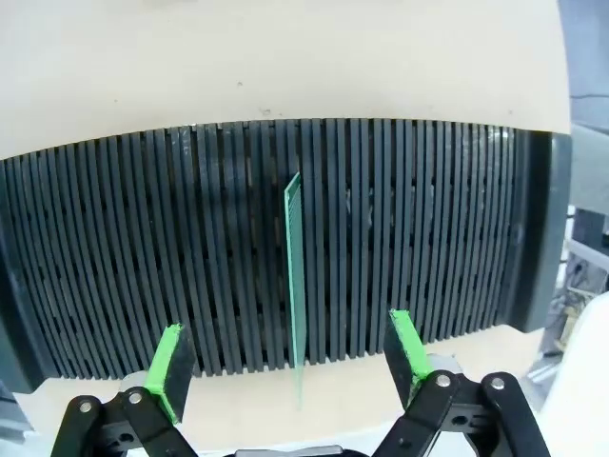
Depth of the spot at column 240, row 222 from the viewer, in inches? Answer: The camera is 8.4in from the spot at column 240, row 222.
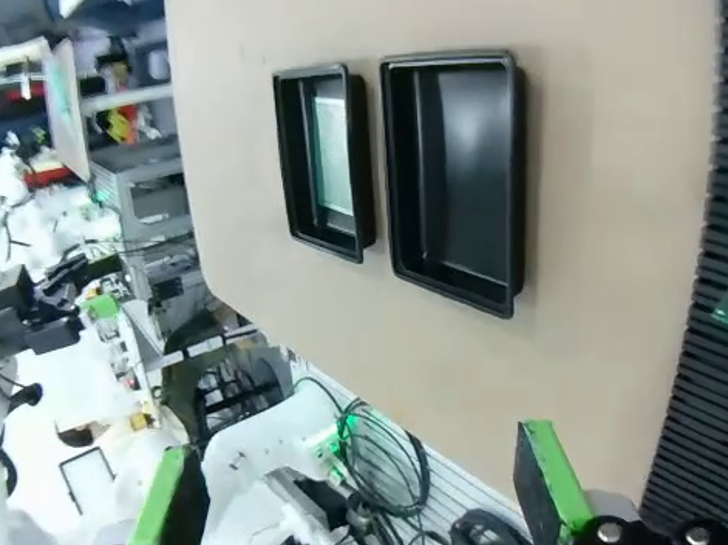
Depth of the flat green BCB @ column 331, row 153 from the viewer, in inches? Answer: The camera is 22.7in from the flat green BCB @ column 331, row 153.
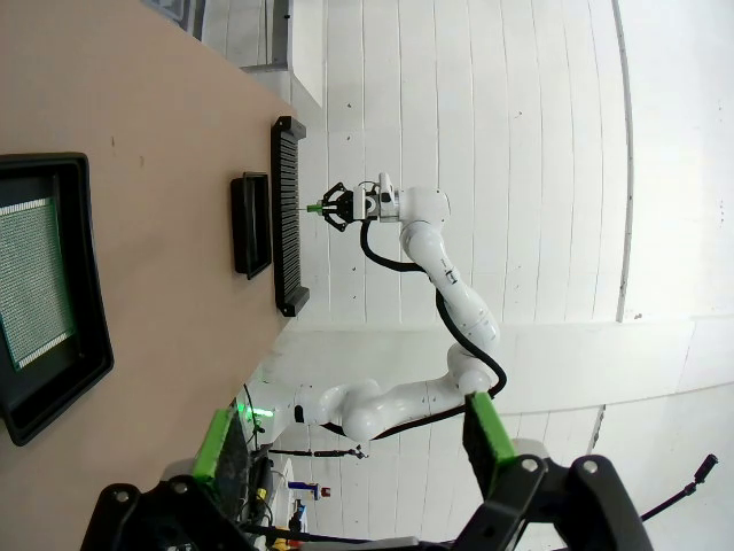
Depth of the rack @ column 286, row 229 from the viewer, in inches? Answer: The camera is 38.5in from the rack @ column 286, row 229.
